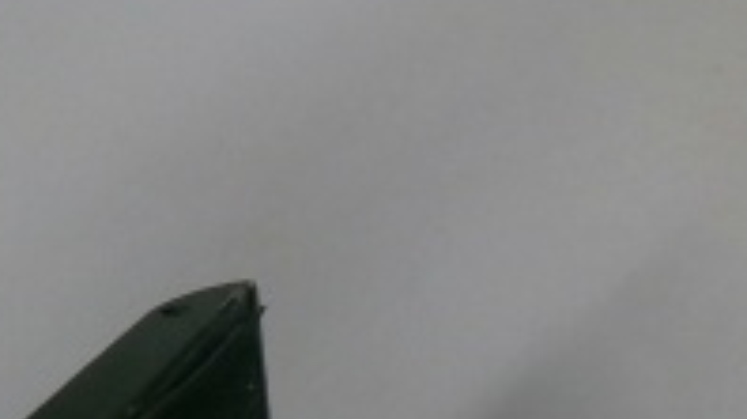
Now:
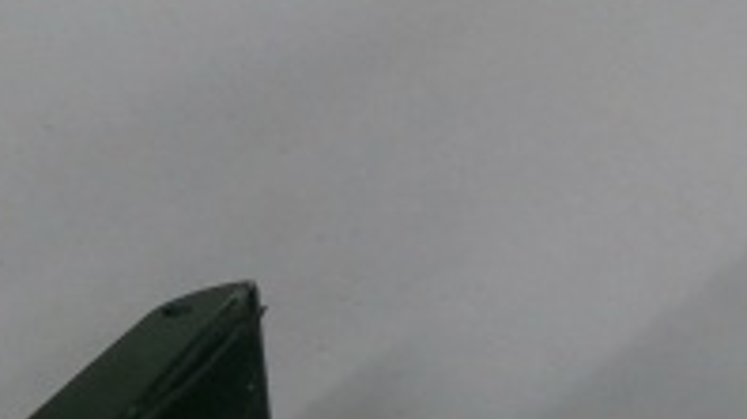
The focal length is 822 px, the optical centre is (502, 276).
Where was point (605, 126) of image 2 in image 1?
[388, 397]
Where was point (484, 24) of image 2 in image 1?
[274, 302]
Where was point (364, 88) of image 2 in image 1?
hidden
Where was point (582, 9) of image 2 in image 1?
[366, 272]
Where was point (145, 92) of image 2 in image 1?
out of view
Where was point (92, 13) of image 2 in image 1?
out of view
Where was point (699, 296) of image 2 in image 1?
out of view
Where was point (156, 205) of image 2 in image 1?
out of view
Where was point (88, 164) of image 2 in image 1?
out of view
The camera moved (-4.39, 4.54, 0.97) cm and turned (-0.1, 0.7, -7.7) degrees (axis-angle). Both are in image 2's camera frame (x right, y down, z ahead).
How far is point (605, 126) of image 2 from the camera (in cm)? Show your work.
In image 1: (388, 397)
Lens distortion: small
With the camera's turn undone = (388, 397) rotated by (0.1, -0.7, 7.7) degrees = (363, 379)
Disparity in y = 379 − 126 = 253 px
Pixels from centre = 379 − 276 = 103 px
Depth = (focal length × move down − pixels from centre × move ahead) ÷ disparity = (822 × 4.54 − 103 × 0.97) ÷ 253 = (3731.88 − 99.91) ÷ 253 = 3631.97 ÷ 253 = 14.4 cm
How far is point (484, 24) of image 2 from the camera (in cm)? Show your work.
In image 1: (274, 302)
Lens distortion: small
With the camera's turn undone = (274, 302) rotated by (0.1, -0.7, 7.7) degrees = (262, 269)
Disparity in y = 269 − 24 = 245 px
Pixels from centre = 269 − 276 = -7 px
Depth = (focal length × move down − pixels from centre × move ahead) ÷ disparity = (822 × 4.54 − (-7) × 0.97) ÷ 245 = (3731.88 − (-6.79)) ÷ 245 = 3738.67 ÷ 245 = 15.3 cm
